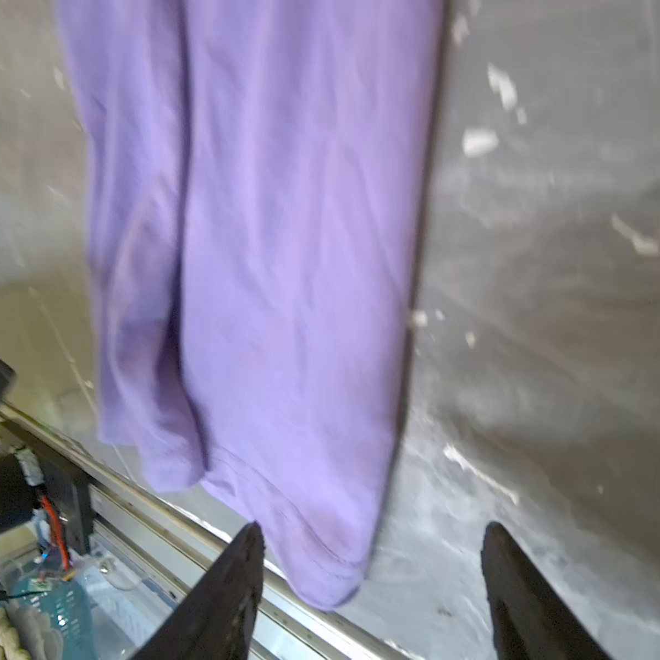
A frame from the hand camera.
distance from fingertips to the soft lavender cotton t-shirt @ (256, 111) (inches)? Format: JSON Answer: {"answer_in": 5.5}
